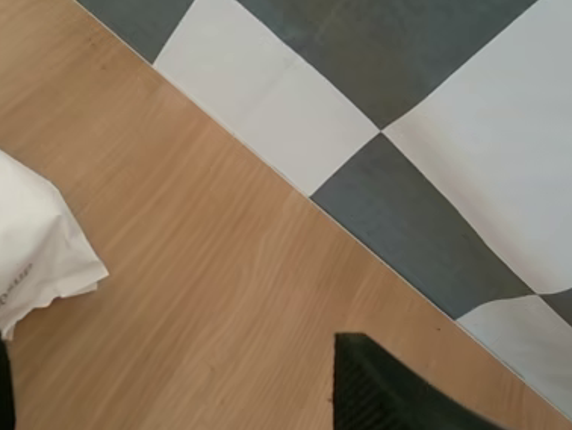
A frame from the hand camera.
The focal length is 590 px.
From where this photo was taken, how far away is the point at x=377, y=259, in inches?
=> 18.6in
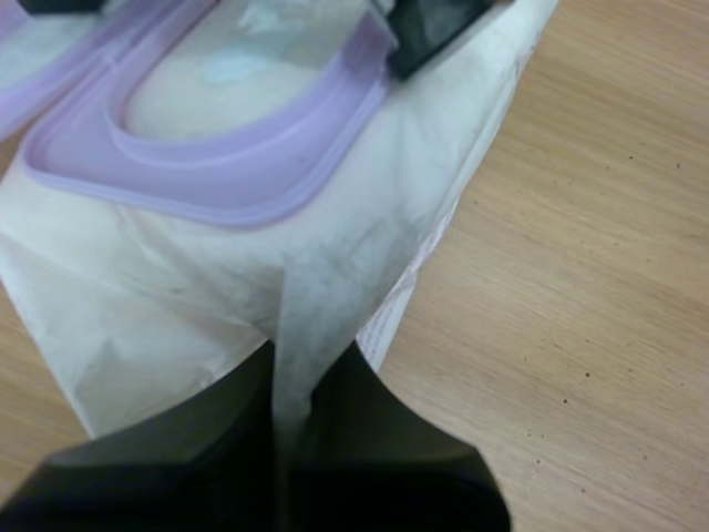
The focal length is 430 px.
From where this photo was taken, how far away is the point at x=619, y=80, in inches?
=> 8.9in
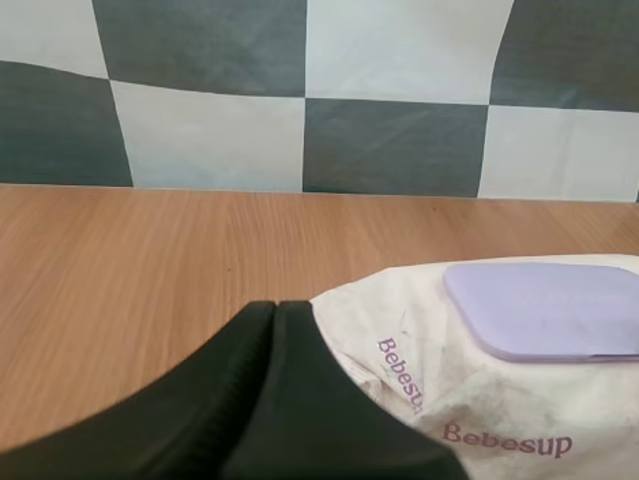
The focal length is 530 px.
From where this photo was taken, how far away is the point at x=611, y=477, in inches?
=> 8.2in
